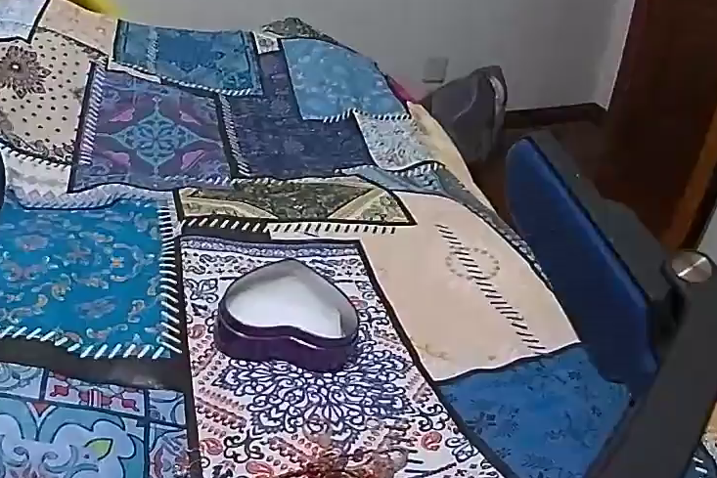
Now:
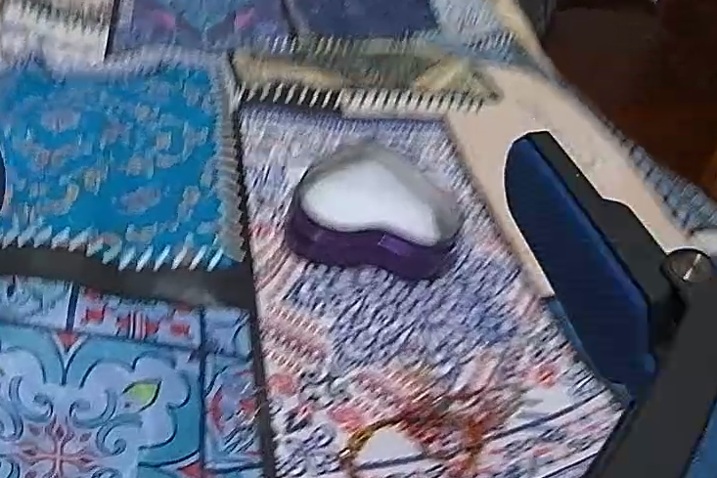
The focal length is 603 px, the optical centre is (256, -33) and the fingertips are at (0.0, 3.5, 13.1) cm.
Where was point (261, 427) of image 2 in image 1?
[193, 477]
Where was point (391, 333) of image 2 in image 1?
[300, 409]
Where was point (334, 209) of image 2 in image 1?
[254, 315]
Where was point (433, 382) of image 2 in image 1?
[333, 445]
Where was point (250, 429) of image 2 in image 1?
out of view
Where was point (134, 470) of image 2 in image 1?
out of view
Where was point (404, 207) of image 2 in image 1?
[314, 313]
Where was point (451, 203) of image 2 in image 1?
[358, 310]
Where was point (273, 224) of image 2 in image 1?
[206, 326]
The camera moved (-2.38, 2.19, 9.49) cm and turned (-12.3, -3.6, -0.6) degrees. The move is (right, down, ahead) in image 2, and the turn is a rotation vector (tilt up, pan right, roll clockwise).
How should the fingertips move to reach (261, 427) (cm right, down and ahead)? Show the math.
Match in image 1: (193, 477)
Lens distortion: too large to triangulate
Estimated depth ≈ 21.9 cm
Right of the camera ≈ 0.2 cm
Down from the camera ≈ 21.4 cm
From the fingertips = (right, down, depth) - fingertips = (0.2, 21.4, 21.9) - (0.0, 3.5, 13.1) = (0.2, 17.9, 8.8) cm
Between the fingers? no
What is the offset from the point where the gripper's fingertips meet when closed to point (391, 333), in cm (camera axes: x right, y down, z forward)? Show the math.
Match in image 1: (300, 409)
Lens distortion: too large to triangulate
Estimated depth ≈ 26.4 cm
Right of the camera ≈ 7.0 cm
Down from the camera ≈ 19.0 cm
From the fingertips = (right, down, depth) - fingertips = (7.0, 19.0, 26.4) - (0.0, 3.5, 13.1) = (7.0, 15.5, 13.3) cm
Between the fingers? no
